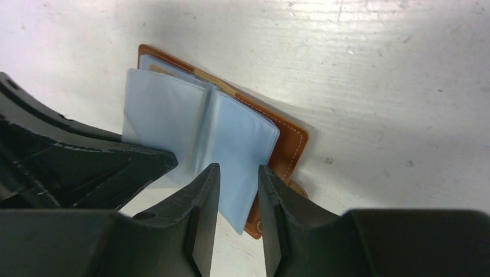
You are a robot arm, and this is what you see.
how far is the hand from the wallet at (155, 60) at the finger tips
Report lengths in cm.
12.2 centimetres
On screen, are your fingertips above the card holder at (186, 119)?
no
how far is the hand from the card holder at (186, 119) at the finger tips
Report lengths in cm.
6.7 centimetres
